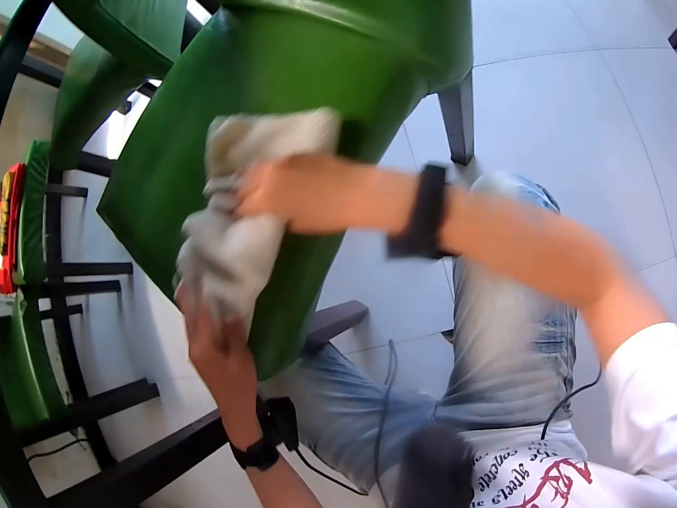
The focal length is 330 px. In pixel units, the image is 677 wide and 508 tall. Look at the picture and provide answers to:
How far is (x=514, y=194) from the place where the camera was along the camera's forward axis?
370 mm

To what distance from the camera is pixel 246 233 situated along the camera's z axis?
28.6 cm

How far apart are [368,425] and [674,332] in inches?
16.51

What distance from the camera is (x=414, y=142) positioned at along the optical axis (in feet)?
2.39

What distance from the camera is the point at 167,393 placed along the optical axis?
1.06m

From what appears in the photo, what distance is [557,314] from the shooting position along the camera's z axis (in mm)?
340

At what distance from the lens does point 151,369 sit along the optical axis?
1077 mm

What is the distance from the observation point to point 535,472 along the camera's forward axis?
0.672 feet

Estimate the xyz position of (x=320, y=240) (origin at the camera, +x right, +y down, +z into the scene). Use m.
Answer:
(-0.018, -0.014, 0.347)

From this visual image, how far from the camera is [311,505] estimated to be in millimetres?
323

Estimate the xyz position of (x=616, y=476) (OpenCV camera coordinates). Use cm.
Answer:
(18.0, 15.7, 12.8)

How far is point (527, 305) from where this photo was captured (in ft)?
1.14

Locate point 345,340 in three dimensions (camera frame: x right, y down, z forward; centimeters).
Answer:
(1.3, 20.3, 77.2)
